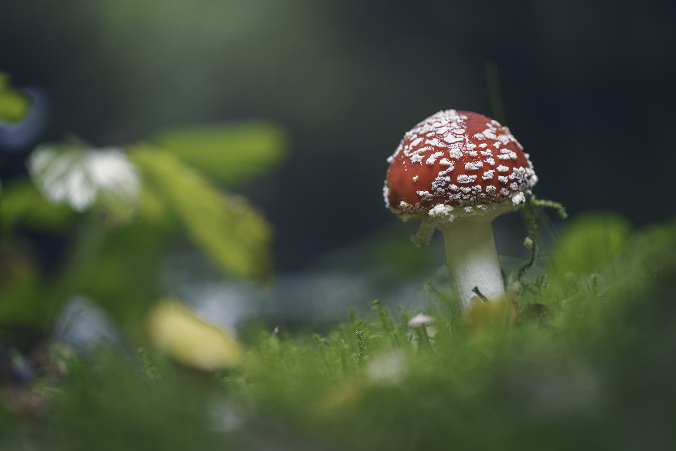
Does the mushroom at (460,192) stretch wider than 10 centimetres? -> Nope.
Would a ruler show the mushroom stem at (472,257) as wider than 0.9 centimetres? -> Yep.
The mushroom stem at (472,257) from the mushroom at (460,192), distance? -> 3.7 centimetres.
